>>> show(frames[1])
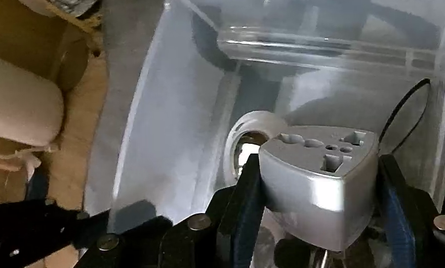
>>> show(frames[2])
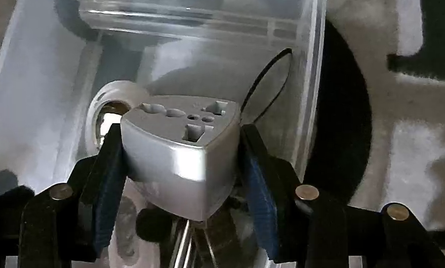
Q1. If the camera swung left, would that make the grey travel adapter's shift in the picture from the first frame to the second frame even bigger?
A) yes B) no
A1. B) no

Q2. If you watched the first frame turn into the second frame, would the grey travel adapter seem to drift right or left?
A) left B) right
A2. A) left

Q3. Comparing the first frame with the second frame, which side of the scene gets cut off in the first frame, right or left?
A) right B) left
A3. A) right

